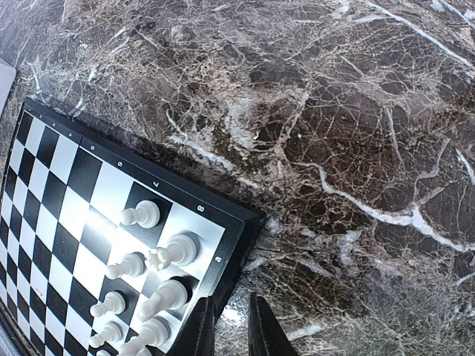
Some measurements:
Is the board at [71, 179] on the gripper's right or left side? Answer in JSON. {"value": "left"}
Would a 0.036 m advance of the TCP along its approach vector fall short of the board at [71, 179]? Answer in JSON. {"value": true}
